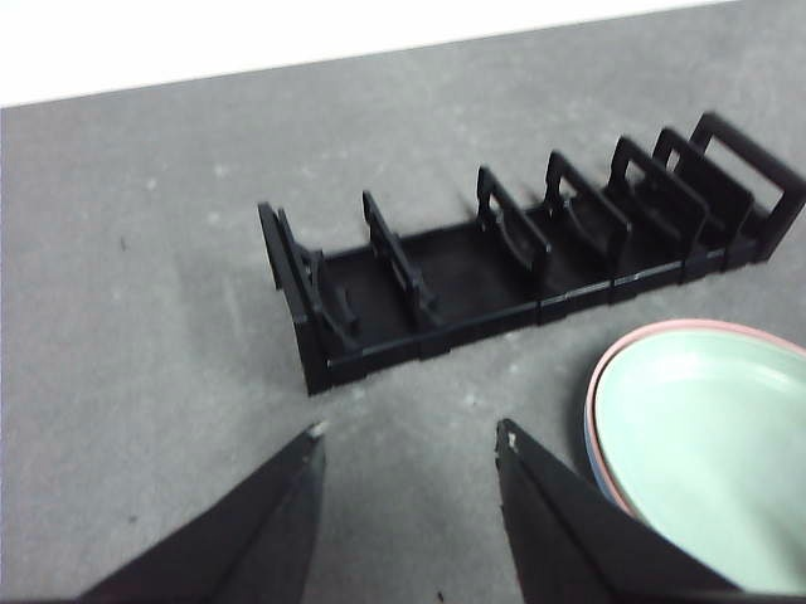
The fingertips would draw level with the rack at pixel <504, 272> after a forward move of 13 inches.
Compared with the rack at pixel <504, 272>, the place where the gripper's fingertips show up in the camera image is lower.
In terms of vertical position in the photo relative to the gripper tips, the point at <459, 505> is further down.
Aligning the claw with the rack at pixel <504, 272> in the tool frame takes 3 inches to the right and 3 inches down.
